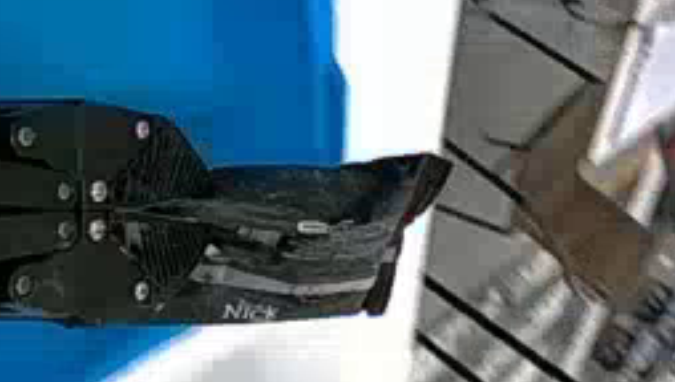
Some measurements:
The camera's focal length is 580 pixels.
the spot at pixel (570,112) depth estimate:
154 centimeters
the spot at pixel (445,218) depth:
233 centimeters
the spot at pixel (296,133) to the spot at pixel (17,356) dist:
17 centimeters
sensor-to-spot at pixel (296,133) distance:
31 centimeters
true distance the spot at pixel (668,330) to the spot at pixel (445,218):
705 centimeters
